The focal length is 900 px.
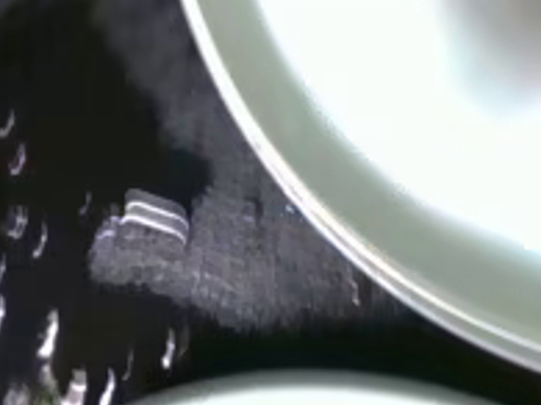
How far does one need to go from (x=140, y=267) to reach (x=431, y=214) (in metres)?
0.06

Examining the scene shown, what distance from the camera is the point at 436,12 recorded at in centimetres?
16.3

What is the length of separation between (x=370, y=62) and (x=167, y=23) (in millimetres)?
41

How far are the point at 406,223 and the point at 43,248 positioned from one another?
75 mm

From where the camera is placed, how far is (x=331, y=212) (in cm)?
16.6

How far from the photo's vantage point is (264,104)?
6.50 inches

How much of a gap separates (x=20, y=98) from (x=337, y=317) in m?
0.08

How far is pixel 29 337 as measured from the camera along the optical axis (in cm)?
19.0

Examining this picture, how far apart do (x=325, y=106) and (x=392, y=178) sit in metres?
0.02

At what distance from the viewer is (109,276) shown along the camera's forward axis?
18.6 centimetres

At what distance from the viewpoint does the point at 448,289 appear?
0.17 metres

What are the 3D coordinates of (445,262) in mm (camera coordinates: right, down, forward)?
(32, 11, 168)

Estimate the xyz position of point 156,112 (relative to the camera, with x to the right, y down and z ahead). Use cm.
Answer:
(-2.3, -1.8, 18.0)

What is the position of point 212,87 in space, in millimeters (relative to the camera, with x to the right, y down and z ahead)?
(-12, -23, 178)

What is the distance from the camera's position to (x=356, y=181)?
16.9 cm

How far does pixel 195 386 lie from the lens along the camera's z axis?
0.567ft

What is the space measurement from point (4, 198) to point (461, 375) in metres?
0.10

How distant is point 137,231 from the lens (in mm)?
184
